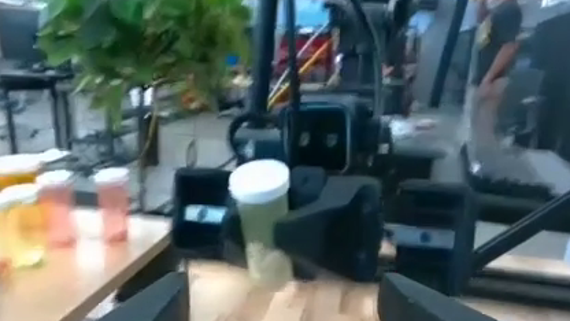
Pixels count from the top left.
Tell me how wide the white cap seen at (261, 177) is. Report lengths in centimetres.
2.7
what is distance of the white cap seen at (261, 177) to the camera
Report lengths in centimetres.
19.9
